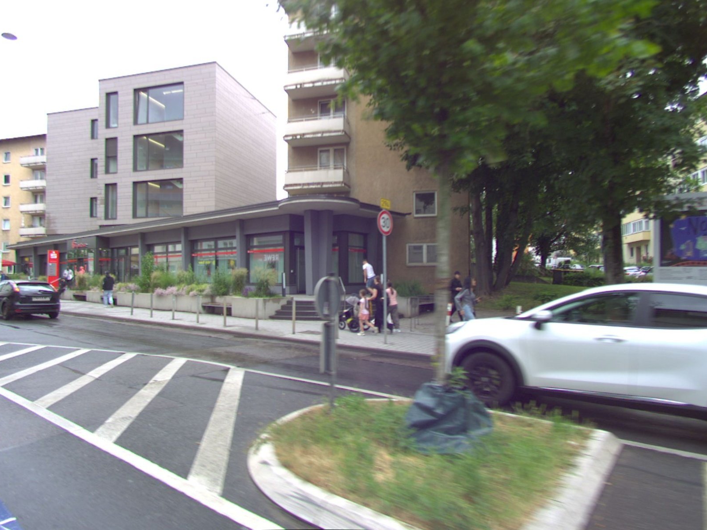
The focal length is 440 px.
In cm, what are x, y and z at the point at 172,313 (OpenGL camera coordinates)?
(-804, -210, -1911)

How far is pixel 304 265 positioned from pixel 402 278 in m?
5.46

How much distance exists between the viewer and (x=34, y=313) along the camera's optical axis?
48.5 feet

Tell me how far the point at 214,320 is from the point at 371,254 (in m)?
9.53

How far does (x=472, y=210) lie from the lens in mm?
20393

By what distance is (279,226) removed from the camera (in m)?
21.4

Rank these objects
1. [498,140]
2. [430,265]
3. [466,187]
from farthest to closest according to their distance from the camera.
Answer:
[430,265], [466,187], [498,140]

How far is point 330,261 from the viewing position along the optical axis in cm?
2018

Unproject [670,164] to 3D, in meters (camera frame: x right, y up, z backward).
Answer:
(5.96, 1.84, -8.78)

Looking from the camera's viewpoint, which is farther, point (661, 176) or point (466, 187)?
point (466, 187)

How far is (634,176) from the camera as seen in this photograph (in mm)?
9384

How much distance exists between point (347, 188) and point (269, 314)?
1025 centimetres

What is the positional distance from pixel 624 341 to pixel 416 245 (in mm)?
19222

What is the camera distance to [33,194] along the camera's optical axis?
1989 inches

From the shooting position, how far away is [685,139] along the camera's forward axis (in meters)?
8.26

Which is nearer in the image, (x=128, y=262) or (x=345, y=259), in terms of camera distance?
(x=345, y=259)

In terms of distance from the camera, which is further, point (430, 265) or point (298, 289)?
point (430, 265)

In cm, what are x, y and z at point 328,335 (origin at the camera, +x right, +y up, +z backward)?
(-71, -188, -1207)

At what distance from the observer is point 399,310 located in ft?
41.8

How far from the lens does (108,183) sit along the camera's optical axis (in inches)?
1301

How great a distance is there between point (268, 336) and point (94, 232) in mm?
28448

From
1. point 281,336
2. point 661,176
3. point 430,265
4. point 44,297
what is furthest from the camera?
point 430,265

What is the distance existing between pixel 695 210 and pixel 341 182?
1569cm
